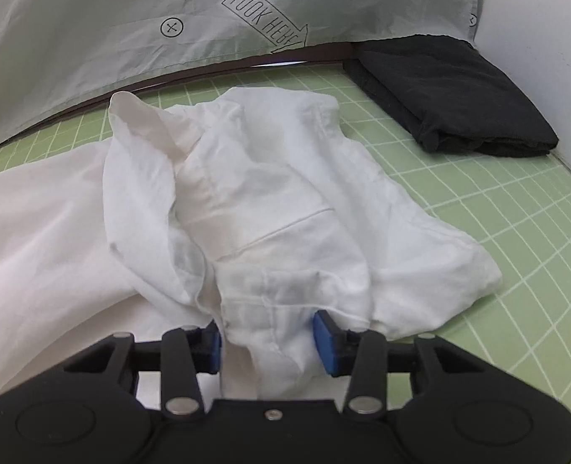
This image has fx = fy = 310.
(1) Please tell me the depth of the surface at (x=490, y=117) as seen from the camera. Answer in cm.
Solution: 30.3 cm
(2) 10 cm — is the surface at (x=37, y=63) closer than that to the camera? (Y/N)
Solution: N
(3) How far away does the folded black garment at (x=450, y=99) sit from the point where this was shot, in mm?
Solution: 316 mm
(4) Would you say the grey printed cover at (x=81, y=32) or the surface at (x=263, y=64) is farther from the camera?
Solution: The surface at (x=263, y=64)
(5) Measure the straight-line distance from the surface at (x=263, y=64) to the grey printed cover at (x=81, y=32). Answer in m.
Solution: 0.270 m
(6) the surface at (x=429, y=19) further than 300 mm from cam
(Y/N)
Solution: Y
